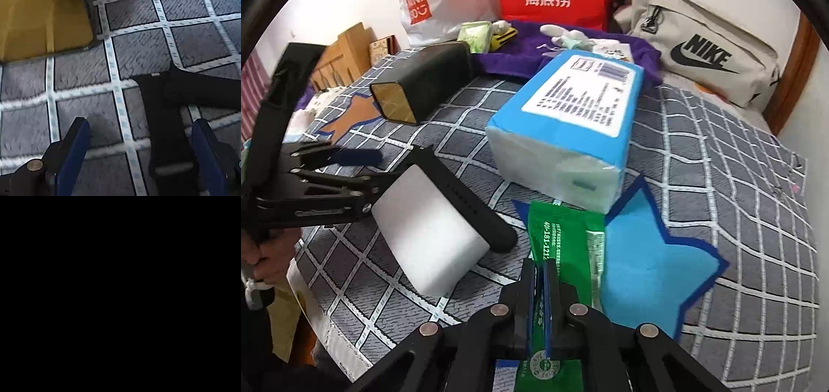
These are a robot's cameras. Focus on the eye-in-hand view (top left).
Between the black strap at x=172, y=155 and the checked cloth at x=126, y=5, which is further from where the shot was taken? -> the checked cloth
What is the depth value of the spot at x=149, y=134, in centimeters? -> about 12.3 cm
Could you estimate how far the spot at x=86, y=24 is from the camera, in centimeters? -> about 12.5 cm
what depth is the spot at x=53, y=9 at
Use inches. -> about 4.2 in
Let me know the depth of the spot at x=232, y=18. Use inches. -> about 5.9 in
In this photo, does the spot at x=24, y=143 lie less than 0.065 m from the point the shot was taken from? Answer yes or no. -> no
